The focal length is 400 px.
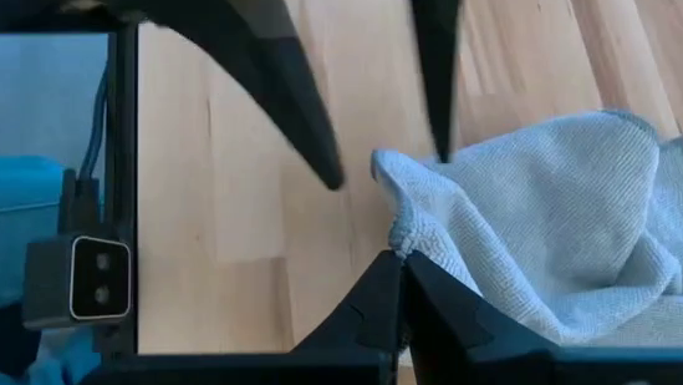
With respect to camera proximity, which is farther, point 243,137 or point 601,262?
point 243,137

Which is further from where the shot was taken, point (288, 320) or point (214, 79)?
point (214, 79)

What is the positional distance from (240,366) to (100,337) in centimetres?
25.9

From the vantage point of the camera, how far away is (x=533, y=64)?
270 millimetres

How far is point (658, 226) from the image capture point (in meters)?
0.227

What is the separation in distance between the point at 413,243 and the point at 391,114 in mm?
173

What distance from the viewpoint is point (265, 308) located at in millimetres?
243

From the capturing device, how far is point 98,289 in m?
0.218

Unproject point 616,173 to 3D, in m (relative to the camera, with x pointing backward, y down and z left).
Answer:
(-0.212, -0.010, -0.151)

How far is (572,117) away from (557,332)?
0.122 meters

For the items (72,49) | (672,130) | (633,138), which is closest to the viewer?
(633,138)

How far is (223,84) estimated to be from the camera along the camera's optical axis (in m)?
0.286

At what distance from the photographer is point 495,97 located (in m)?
0.266

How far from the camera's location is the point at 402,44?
11.11 inches

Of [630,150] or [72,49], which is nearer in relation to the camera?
[630,150]

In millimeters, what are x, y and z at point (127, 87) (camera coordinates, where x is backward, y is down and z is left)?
(-290, -73, 149)

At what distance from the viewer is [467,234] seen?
0.179m

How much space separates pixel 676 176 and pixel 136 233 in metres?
0.342

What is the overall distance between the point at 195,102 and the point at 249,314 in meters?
0.148

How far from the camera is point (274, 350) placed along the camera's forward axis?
23.6cm

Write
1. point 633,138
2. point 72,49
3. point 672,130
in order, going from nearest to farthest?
1. point 633,138
2. point 672,130
3. point 72,49

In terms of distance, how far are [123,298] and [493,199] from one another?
21.9 cm

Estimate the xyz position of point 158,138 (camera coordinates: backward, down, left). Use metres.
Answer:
(-0.279, -0.036, 0.123)
